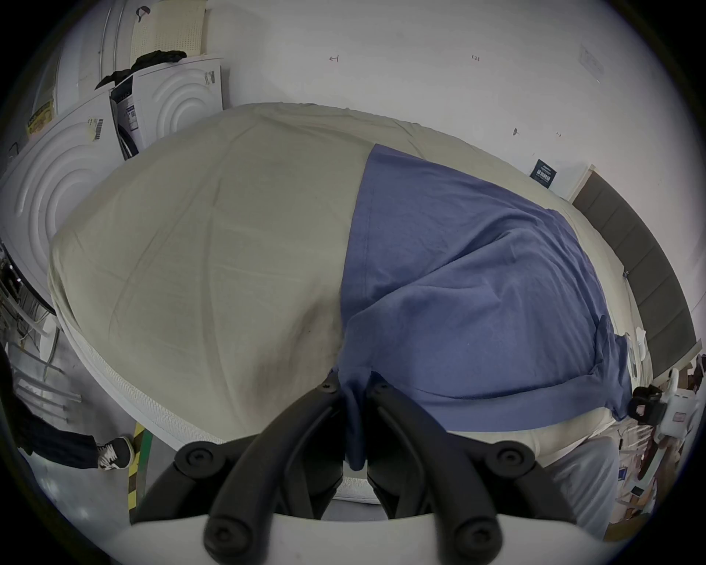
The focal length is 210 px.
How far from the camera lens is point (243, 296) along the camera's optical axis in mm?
161

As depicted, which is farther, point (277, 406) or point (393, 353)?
point (393, 353)

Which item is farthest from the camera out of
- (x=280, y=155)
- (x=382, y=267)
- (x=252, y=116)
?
(x=252, y=116)

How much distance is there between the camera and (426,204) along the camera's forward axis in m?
0.28

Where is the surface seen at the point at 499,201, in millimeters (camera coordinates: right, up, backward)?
(278, 156, -316)

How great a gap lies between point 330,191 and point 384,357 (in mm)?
219

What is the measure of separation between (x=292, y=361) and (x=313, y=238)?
0.402 feet

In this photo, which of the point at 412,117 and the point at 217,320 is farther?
the point at 412,117

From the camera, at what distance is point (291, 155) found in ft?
1.04

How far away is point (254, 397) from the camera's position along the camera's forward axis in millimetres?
119

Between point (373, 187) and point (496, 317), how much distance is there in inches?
9.18

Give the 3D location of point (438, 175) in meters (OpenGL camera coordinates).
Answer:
(0.157, 0.199, -0.334)

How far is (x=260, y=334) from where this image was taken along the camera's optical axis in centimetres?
14.5

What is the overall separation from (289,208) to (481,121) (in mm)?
1133

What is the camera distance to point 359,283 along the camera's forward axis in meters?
0.18

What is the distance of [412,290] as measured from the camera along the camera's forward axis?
16.8 centimetres

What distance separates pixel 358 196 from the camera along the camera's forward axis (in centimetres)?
26.4

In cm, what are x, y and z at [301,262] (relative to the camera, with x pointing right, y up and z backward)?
(-4.8, 1.9, -18.9)

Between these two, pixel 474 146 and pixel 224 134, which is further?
pixel 474 146

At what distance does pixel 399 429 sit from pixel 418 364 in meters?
0.10

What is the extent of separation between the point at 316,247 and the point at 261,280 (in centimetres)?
6.3

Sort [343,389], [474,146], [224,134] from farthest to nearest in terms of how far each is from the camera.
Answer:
[474,146] → [224,134] → [343,389]

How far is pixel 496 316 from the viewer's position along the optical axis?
179 mm
